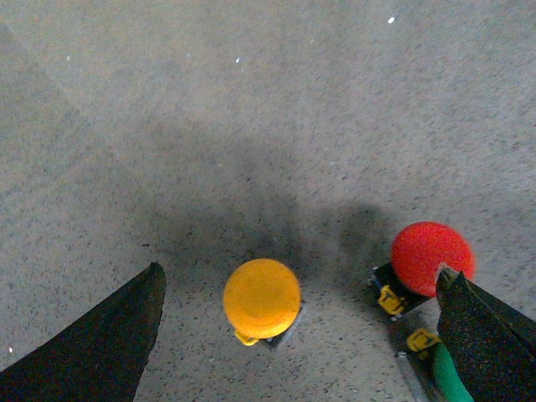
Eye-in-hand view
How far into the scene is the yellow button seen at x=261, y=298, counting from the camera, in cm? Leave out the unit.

15.2

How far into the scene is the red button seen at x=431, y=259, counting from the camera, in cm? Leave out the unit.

16.5

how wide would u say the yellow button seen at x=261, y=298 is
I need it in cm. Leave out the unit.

3.6

